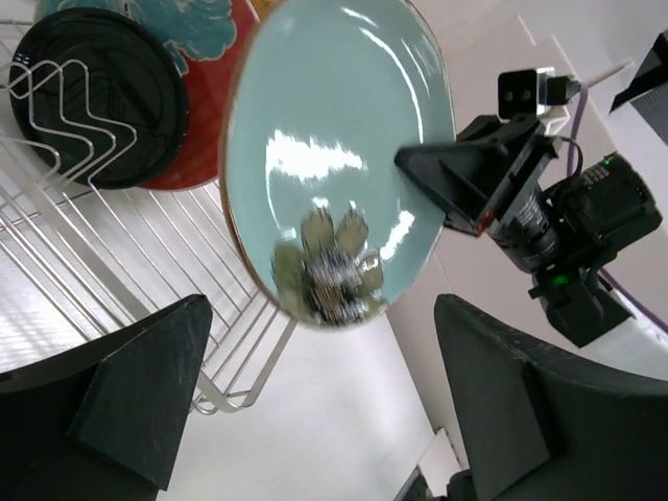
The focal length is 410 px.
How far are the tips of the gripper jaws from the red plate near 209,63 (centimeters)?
It measures 31.2cm.
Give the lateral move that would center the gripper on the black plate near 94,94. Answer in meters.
Looks like 0.201m to the left.
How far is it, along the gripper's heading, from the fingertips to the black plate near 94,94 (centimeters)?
24.4cm.
